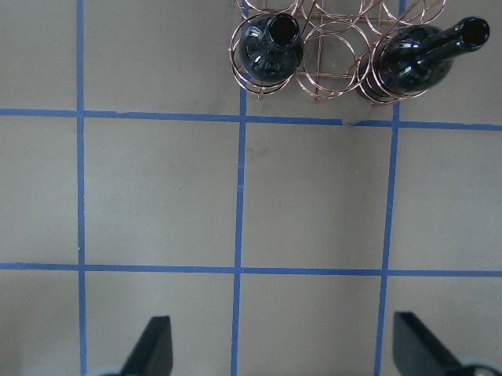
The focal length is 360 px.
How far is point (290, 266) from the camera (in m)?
0.579
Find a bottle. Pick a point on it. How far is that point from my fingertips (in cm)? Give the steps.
Where the fingertips would meet: at (280, 321), depth ≈ 16.0 cm
Bottle: at (271, 45), depth ≈ 30.9 cm
Ahead = object depth − fingertip depth = 30.9 − 16.0 = 14.9 cm
Right of the fingertips ≈ 0.2 cm
Down from the fingertips ≈ -18.0 cm
Straight-line distance = √(ahead² + right² + down²) = √(14.9² + 0.2² + (-18.0)²) = 23.4 cm
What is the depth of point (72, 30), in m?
0.530
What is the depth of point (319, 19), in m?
0.542
